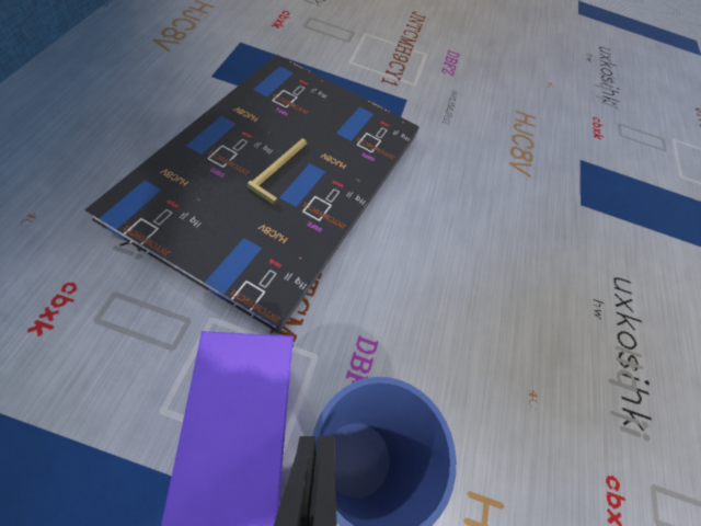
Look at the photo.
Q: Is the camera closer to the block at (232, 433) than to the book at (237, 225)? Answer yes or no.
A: Yes.
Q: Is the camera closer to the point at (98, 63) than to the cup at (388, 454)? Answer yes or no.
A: No.
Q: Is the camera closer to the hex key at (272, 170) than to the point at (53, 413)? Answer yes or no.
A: No.
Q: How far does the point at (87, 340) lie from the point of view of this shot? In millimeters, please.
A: 246 mm.
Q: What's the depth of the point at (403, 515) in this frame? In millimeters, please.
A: 176 mm.
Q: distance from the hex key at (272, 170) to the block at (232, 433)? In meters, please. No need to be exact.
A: 0.21 m.
